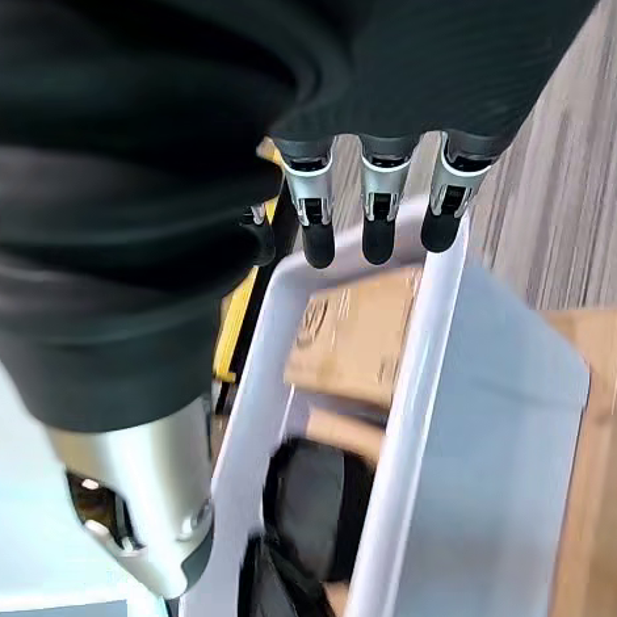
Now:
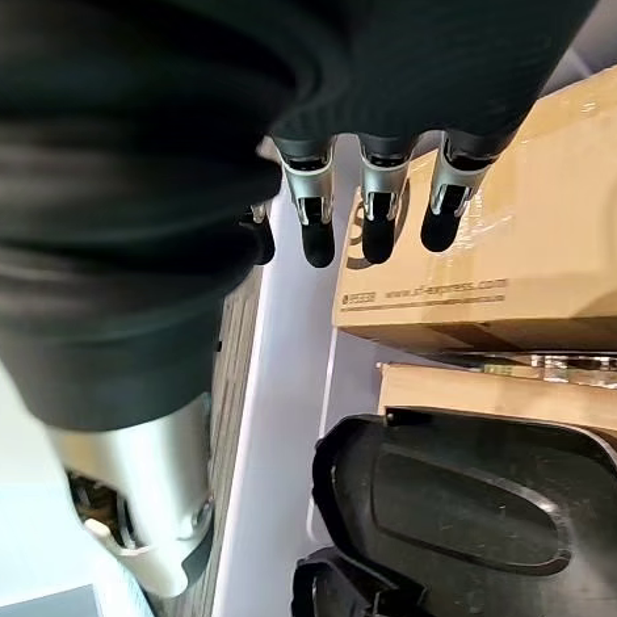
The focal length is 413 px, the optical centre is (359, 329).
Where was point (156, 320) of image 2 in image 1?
on the gripper
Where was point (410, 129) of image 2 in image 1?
on the gripper
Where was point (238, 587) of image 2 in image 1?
hidden
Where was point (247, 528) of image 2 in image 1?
hidden
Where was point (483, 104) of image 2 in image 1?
on the gripper
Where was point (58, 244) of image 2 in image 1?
on the gripper
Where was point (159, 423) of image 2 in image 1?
on the gripper
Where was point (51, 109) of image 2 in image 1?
on the gripper
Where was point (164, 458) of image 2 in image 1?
on the gripper
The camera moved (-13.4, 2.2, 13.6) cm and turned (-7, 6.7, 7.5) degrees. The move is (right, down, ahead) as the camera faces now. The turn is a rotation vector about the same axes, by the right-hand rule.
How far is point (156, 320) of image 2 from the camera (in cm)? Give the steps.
Match in image 1: it moves with the camera, so can't triangulate
Estimated depth ≈ 5.9 cm
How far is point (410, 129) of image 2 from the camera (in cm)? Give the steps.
Match in image 1: it moves with the camera, so can't triangulate
Estimated depth ≈ 8.6 cm
